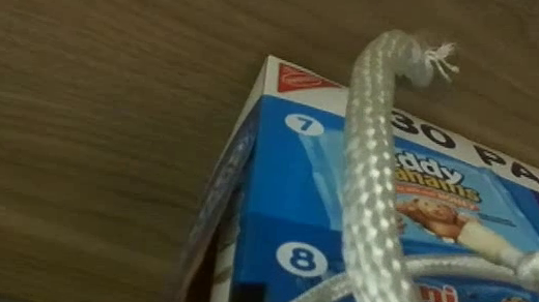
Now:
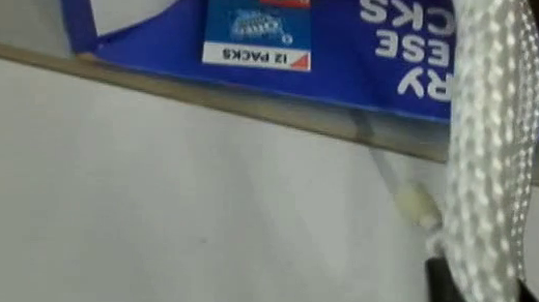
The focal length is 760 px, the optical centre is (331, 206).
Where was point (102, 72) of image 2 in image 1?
out of view
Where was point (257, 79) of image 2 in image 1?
out of view
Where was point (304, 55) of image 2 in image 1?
out of view
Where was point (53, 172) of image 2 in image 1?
out of view
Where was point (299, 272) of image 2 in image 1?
out of view
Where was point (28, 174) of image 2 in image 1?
out of view
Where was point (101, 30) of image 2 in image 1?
out of view
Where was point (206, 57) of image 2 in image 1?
out of view
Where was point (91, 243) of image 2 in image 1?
out of view
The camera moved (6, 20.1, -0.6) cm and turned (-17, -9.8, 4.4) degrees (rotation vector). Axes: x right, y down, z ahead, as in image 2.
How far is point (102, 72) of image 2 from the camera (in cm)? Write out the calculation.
In image 1: out of view, so can't triangulate
Depth by eye ≈ 31.5 cm
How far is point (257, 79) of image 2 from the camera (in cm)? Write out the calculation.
In image 1: out of view, so can't triangulate
Depth by eye ≈ 30.7 cm
